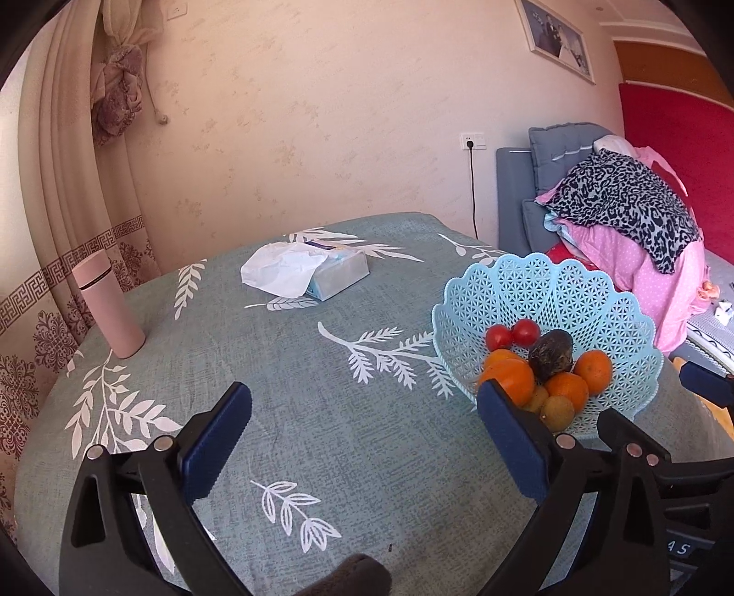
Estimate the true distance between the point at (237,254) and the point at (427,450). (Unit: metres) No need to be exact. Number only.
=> 0.47
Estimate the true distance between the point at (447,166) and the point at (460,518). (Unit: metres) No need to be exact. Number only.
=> 1.38
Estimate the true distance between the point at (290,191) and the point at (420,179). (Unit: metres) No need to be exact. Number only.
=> 0.59
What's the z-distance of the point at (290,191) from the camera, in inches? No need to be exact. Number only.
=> 40
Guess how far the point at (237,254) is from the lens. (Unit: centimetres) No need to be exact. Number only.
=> 50
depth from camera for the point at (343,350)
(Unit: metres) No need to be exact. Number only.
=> 0.28
